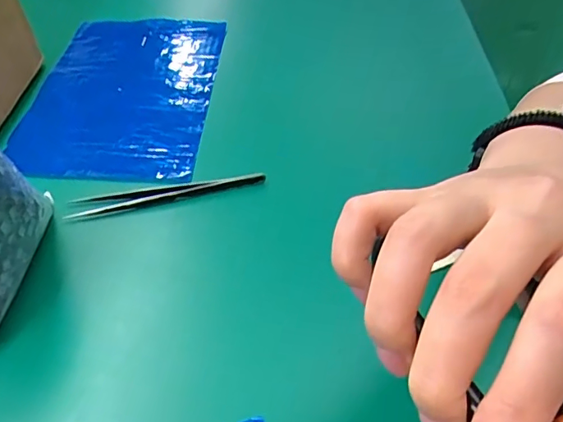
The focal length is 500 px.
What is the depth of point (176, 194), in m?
0.340
